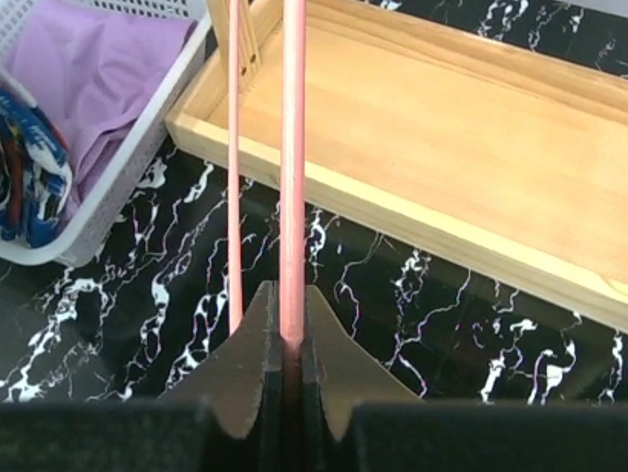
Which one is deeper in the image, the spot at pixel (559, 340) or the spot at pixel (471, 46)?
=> the spot at pixel (471, 46)
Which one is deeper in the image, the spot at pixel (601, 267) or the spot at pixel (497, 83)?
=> the spot at pixel (497, 83)
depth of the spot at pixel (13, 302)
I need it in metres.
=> 0.594 m
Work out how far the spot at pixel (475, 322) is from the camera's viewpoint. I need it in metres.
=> 0.549 m
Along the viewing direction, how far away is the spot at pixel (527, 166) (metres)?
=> 0.613 m
